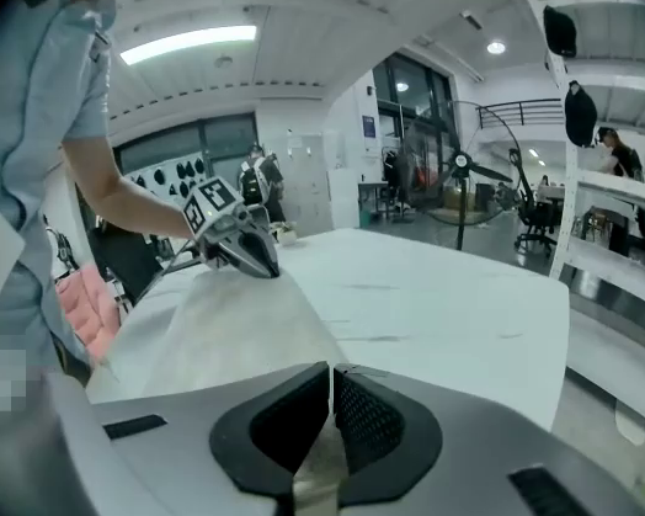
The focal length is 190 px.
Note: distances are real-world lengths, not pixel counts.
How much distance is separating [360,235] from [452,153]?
94.9 cm

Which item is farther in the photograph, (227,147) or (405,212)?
(405,212)

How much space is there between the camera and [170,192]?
2657 millimetres

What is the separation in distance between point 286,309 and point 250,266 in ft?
0.359

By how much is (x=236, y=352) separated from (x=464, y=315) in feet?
0.852

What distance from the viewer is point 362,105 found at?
312.0 cm

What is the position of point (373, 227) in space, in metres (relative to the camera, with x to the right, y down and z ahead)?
(0.878, -0.540, 3.133)

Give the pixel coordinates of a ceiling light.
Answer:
(190, 42)

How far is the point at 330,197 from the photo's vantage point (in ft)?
9.800

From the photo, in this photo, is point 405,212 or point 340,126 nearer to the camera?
point 340,126

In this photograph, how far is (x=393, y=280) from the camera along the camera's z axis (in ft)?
0.955

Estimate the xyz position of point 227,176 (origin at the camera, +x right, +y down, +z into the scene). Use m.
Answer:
(-1.665, -1.435, 2.970)

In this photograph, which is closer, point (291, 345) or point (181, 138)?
point (291, 345)

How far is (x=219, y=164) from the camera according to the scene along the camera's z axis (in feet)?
9.432

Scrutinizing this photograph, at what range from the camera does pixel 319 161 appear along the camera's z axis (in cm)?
277.4

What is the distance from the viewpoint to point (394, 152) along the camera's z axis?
369.0 centimetres

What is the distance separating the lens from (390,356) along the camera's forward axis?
0.152 m

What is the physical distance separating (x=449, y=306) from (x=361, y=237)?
1.336 ft
